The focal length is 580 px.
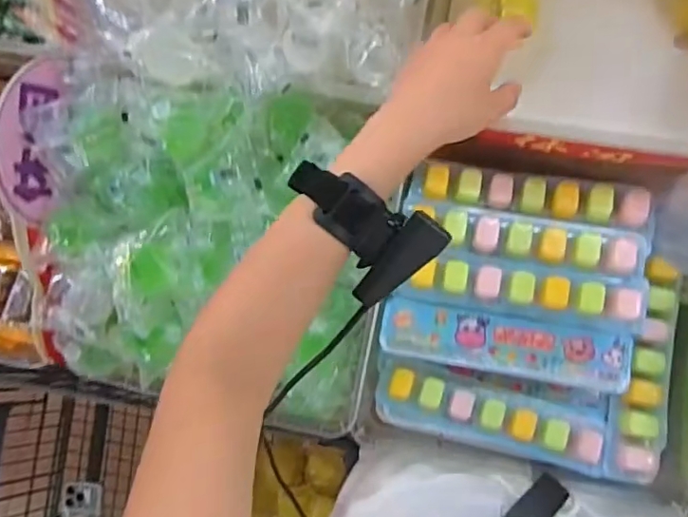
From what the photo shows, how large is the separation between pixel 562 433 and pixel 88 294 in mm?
442

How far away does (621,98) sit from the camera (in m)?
0.525

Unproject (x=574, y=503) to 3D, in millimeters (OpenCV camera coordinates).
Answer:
(184, 195, 459)

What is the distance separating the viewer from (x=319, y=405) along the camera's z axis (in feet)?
1.749

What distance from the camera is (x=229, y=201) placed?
1.593 ft

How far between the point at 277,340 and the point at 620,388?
0.332m

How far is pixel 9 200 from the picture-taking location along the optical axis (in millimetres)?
497

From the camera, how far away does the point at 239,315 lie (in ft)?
1.100

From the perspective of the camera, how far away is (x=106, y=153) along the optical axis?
0.515 m

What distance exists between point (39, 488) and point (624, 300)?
35.92 inches

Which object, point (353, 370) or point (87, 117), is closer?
point (87, 117)

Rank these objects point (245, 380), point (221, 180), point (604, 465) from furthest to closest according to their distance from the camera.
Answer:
point (604, 465), point (221, 180), point (245, 380)

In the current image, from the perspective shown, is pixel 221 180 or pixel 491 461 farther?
pixel 491 461

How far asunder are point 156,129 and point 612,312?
41.5 centimetres

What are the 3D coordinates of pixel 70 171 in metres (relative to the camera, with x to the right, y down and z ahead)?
(-0.242, -0.077, 0.526)

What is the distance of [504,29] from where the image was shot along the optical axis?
0.406 metres

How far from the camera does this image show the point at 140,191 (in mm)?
505

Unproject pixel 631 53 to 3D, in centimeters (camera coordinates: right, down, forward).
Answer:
(26.4, -18.8, 52.7)

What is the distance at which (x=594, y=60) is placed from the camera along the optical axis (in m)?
0.538

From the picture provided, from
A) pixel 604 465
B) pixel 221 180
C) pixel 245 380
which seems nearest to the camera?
pixel 245 380

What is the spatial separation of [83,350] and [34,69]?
0.815 ft

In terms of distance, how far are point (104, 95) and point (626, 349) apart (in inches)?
19.77
